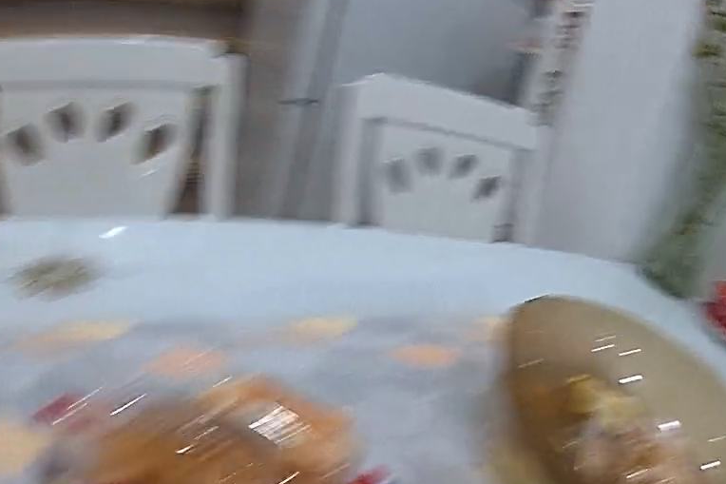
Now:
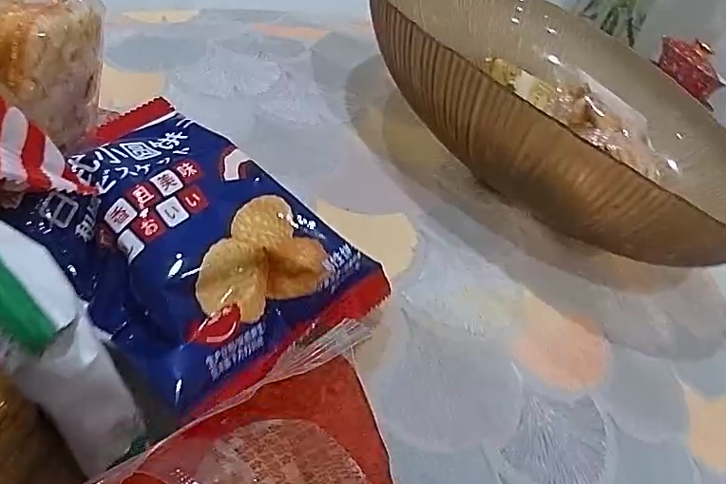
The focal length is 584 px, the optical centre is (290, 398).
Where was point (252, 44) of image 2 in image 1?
[404, 375]
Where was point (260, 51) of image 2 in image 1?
[412, 385]
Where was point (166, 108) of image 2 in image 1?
[376, 480]
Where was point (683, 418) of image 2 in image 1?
out of view
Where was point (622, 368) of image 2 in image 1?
out of view
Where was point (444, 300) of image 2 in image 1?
out of view
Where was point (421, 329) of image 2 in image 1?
out of view
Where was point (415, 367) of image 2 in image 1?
out of view
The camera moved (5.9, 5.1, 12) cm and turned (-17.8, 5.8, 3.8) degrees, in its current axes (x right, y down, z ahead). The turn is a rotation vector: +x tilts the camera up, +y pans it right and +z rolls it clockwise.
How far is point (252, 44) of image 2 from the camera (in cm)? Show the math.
Match in image 1: (404, 375)
Lens distortion: too large to triangulate
Depth by eye ≈ 29.4 cm
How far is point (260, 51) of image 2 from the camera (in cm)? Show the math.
Match in image 1: (412, 385)
Lens distortion: too large to triangulate
Depth by eye ≈ 28.9 cm
